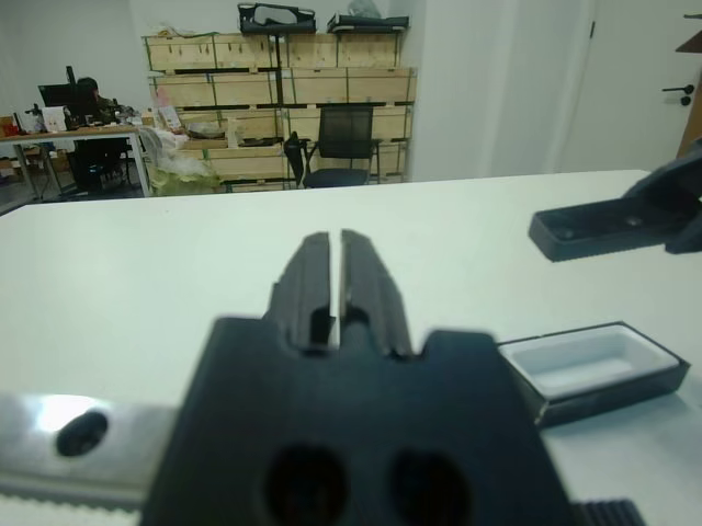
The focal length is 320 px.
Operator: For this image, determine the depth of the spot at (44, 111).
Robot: Around 2.70m.
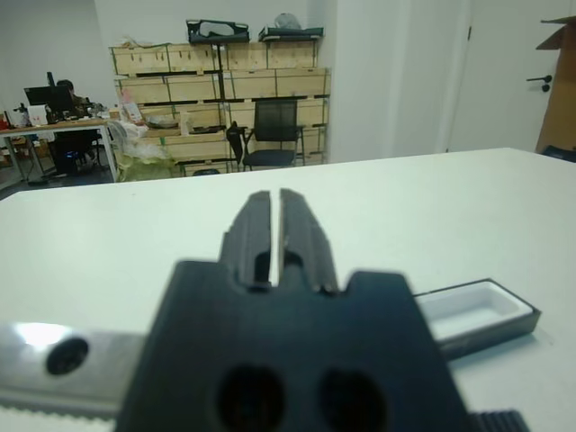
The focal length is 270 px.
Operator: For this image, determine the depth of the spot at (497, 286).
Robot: Around 0.23m.
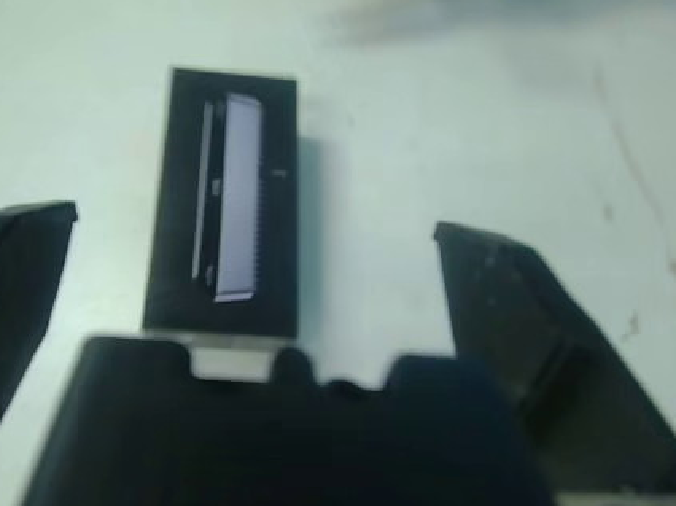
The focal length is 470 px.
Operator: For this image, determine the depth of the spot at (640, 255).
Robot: Around 0.23m.
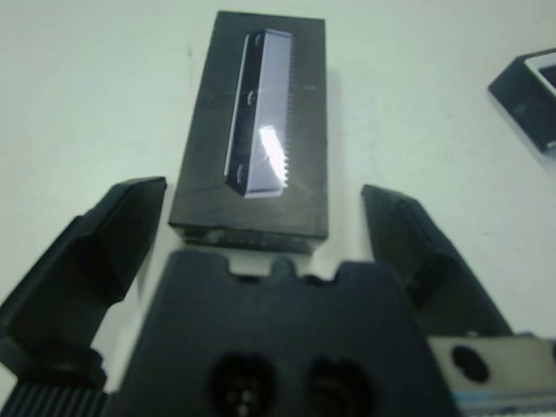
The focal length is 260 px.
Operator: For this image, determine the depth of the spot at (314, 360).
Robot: Around 0.04m.
